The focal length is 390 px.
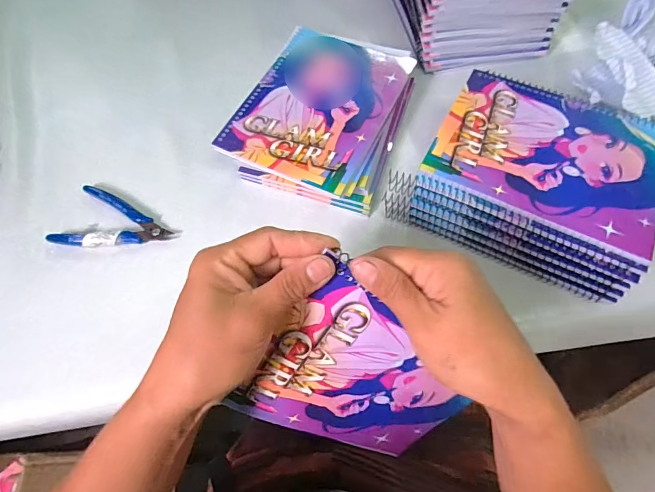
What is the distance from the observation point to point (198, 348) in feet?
0.668

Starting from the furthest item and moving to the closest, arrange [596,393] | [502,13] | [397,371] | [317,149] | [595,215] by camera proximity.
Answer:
[596,393]
[502,13]
[317,149]
[595,215]
[397,371]

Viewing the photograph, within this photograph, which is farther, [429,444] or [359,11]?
[359,11]

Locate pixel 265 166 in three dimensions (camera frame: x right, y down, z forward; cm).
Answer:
(-6.2, -7.8, 38.5)

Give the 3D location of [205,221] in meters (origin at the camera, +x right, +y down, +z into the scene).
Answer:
(-0.129, -0.026, 0.410)

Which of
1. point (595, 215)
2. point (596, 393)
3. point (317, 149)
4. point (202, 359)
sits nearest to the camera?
point (202, 359)

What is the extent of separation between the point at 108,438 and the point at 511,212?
1.097ft

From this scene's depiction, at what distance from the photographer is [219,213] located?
1.361 feet

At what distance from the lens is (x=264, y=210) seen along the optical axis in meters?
0.416

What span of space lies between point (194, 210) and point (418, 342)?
296 millimetres

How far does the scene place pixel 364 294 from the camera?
0.237m

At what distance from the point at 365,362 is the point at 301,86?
0.998ft

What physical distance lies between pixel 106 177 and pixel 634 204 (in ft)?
1.716

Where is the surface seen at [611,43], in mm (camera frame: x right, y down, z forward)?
(327, -234, 450)

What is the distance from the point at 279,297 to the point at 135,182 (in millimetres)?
307

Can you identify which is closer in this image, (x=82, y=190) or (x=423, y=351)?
(x=423, y=351)

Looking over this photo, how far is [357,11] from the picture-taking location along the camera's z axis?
559mm

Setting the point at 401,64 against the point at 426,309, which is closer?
the point at 426,309

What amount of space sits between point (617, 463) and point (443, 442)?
98.6cm

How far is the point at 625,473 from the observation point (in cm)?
103.1

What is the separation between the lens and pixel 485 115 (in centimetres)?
37.8

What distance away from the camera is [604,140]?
0.359m

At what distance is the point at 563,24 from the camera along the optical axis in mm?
523
